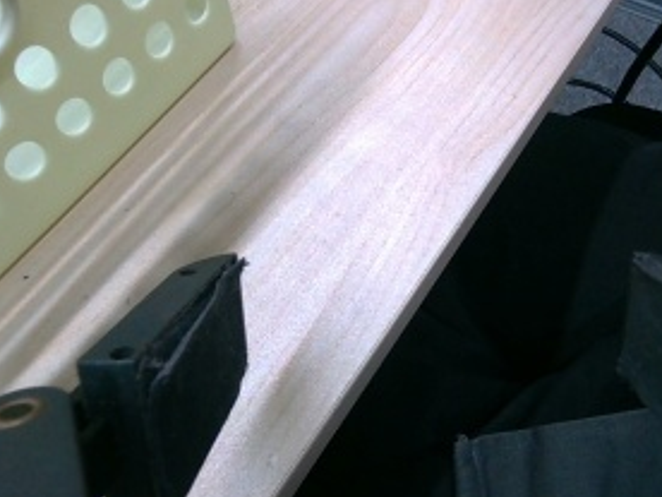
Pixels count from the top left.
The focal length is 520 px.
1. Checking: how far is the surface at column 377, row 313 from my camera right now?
Roughly 12 cm.
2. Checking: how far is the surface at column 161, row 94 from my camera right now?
Roughly 15 cm.
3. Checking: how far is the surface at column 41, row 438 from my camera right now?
Roughly 6 cm.
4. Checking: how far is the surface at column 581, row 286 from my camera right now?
Roughly 25 cm.
